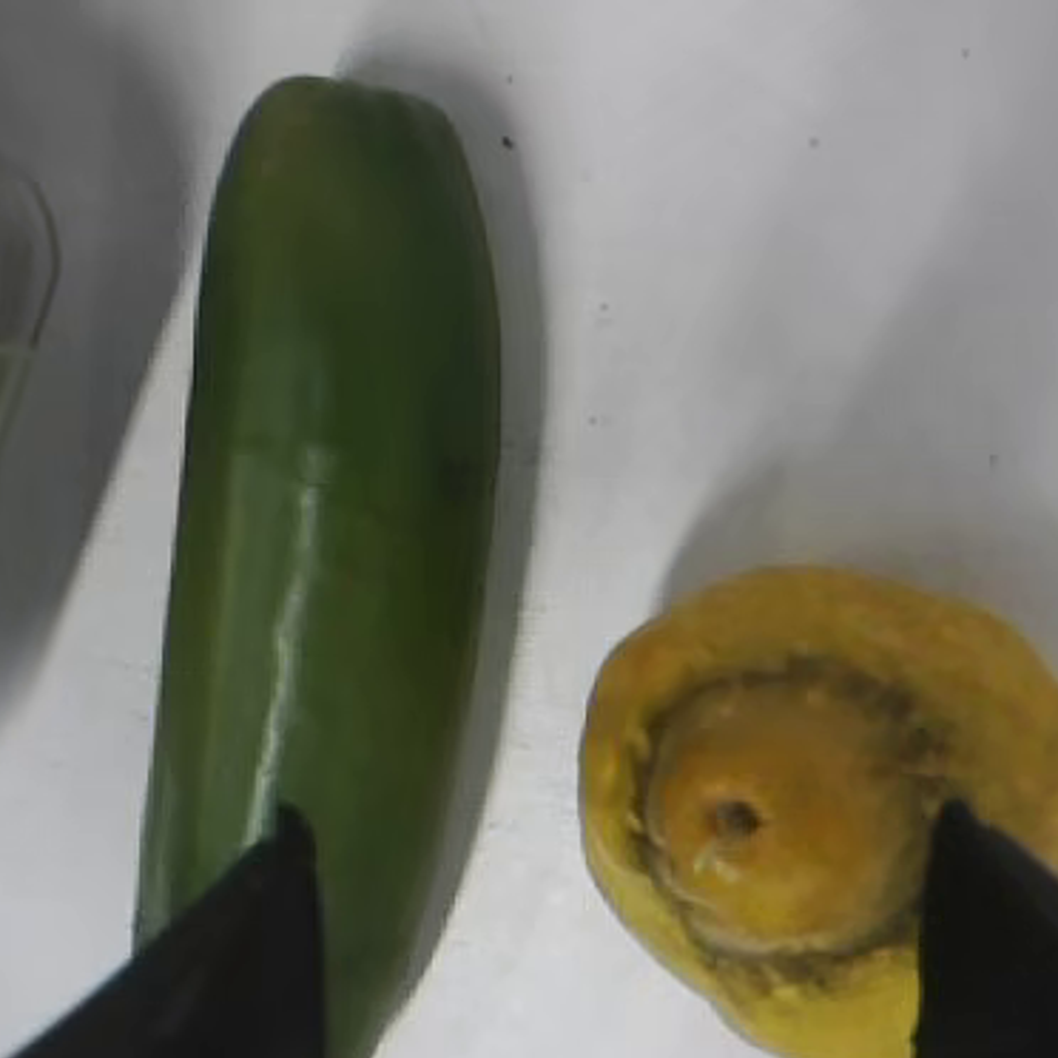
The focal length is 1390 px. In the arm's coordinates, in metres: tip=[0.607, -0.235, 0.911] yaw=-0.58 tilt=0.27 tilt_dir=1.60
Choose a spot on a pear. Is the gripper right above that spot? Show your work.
Pear: pixel (840, 806)
Where the gripper would land: (651, 828)
Gap right in the picture ≈ 0.019 m
Gap up in the picture ≈ 0.003 m
Picture right, in the arm's axes = (cos(yaw), sin(yaw)) = (cos(-0.58), sin(-0.58)) = (0.836, -0.548)
Picture up, in the arm's axes = (-sin(yaw), cos(yaw)) = (0.548, 0.836)
Move = gap right · picture right + gap up · picture up = 0.019 · (0.836, -0.548) + 0.003 · (0.548, 0.836) = (0.018, -0.008) m
Goal = tip + move = (0.607, -0.235) + (0.018, -0.008) = (0.625, -0.243) m
Distance to move = √(0.018² + (-0.008)²) = 0.01970 m
Lined up (within 0.02 m)? 0.01970 < 0.02, so yes
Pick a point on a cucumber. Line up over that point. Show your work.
Cucumber: pixel (328, 513)
Where the gripper would land: (651, 828)
Gap right in the picture ≈ -0.051 m
Gap up in the picture ≈ 0.026 m
Picture right, in the arm's axes = (cos(yaw), sin(yaw)) = (cos(-0.58), sin(-0.58)) = (0.836, -0.548)
Picture up, in the arm's axes = (-sin(yaw), cos(yaw)) = (0.548, 0.836)
Move = gap right · picture right + gap up · picture up = -0.051 · (0.836, -0.548) + 0.026 · (0.548, 0.836) = (-0.028, 0.050) m
Goal = tip + move = (0.607, -0.235) + (-0.028, 0.050) = (0.579, -0.185) m
Distance to move = √((-0.028)² + 0.050²) = 0.057 m
Lined up before the move (within 0.02 m)? 0.057 ≥ 0.02, so no
